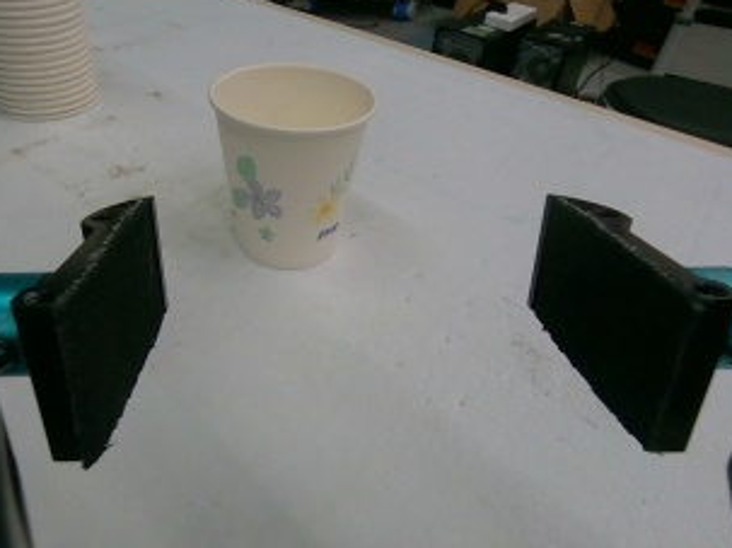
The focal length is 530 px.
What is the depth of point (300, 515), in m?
0.171
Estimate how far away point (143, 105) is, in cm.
39.7
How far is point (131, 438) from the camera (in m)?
0.188
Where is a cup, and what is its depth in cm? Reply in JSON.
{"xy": [293, 109], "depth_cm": 26.3}
